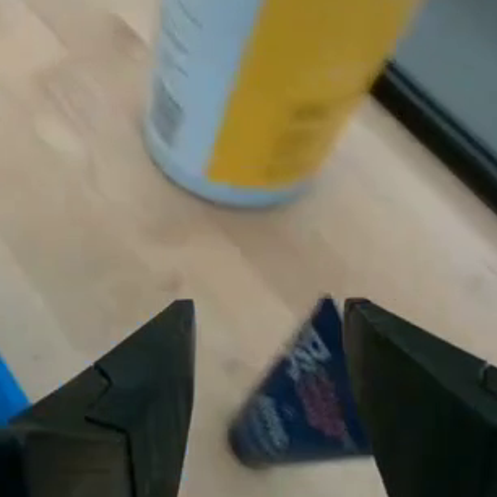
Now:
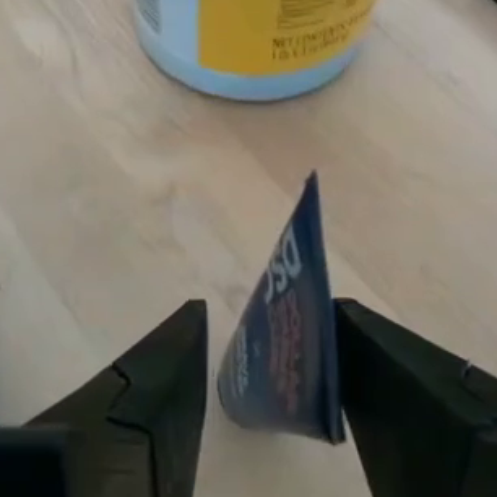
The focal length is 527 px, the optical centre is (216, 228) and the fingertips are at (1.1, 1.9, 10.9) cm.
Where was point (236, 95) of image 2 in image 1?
[227, 200]
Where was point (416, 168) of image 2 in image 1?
[364, 269]
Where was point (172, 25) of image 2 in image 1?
[188, 147]
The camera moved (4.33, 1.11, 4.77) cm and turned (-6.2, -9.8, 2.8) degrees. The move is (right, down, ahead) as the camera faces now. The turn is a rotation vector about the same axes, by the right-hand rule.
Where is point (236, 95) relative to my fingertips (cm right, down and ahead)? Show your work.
Match in image 1: (227, 200)
Lens distortion: small
Corrected for the turn = (227, 200) rotated by (6.2, 9.8, -2.8) degrees = (316, 138)
Disparity in x = 316 - 236 = 80 px
Pixels from centre = 316 - 216 = 100 px
Depth = (focal length · move right - pixels from centre · move ahead) / disparity = (527 · 4.33 - 100 · 4.77) / 80 = (2281.91 - 477) / 80 = 1804.91 / 80 = 22.6 cm
Right of the camera = (x - centre x) · depth / focal length = (236 - 216) · 22.6 / 527 = 0.9 cm
Down from the camera = (y - centre y) · depth / focal length = (95 - 228) · 22.6 / 527 = -5.7 cm
From the fingertips = (right, down, depth) - fingertips = (0.9, -5.7, 22.6) - (1.1, 1.9, 10.9) = (-0.2, -7.6, 11.7) cm
Between the fingers? no
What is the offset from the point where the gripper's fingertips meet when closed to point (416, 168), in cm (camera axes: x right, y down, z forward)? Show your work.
Match in image 1: (364, 269)
Lens distortion: small
Corrected for the turn = (364, 269) rotated by (6.2, 9.8, -2.8) degrees = (467, 203)
Disparity in x = 467 - 416 = 51 px
Pixels from centre = 467 - 216 = 251 px
Depth = (focal length · move right - pixels from centre · move ahead) / disparity = (527 · 4.33 - 251 · 4.77) / 51 = (2281.91 - 1197.27) / 51 = 1084.64 / 51 = 21.3 cm
Right of the camera = (x - centre x) · depth / focal length = (416 - 216) · 21.3 / 527 = 8.1 cm
Down from the camera = (y - centre y) · depth / focal length = (168 - 228) · 21.3 / 527 = -2.4 cm
From the fingertips = (right, down, depth) - fingertips = (8.1, -2.4, 21.3) - (1.1, 1.9, 10.9) = (7.0, -4.3, 10.4) cm
Between the fingers? no
